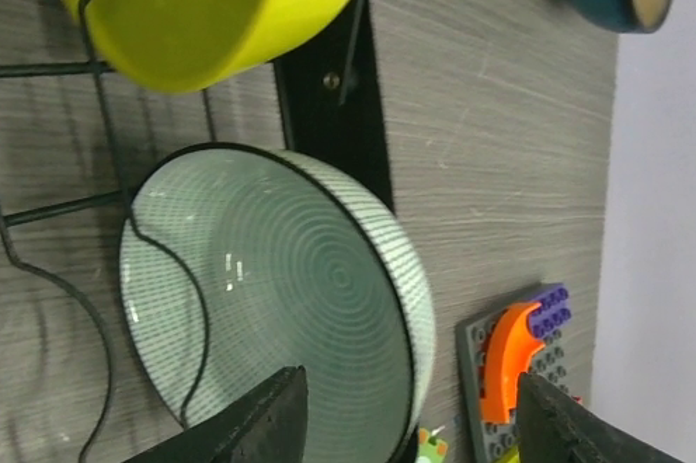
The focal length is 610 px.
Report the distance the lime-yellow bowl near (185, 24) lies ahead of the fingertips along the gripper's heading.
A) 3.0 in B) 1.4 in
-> A
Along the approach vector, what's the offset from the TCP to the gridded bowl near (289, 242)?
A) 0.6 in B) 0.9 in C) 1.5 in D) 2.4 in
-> D
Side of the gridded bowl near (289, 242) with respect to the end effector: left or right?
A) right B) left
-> B
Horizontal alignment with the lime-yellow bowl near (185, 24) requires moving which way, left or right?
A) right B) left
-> B
